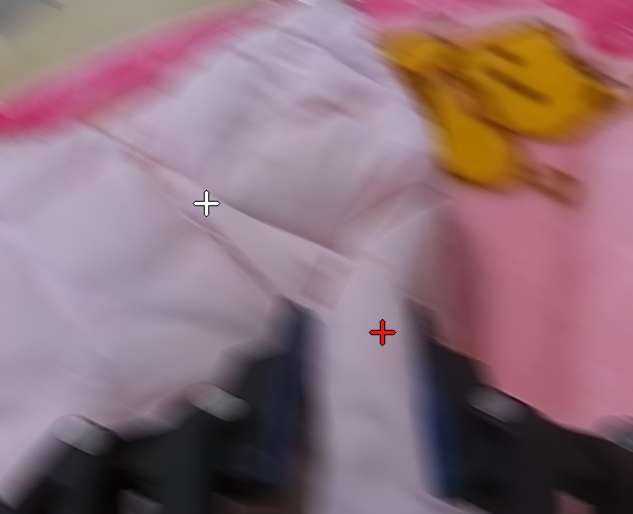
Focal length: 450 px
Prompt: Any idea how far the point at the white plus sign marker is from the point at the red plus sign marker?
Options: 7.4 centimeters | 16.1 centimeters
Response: 7.4 centimeters

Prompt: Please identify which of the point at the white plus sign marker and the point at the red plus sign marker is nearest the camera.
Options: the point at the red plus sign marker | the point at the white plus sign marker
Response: the point at the red plus sign marker

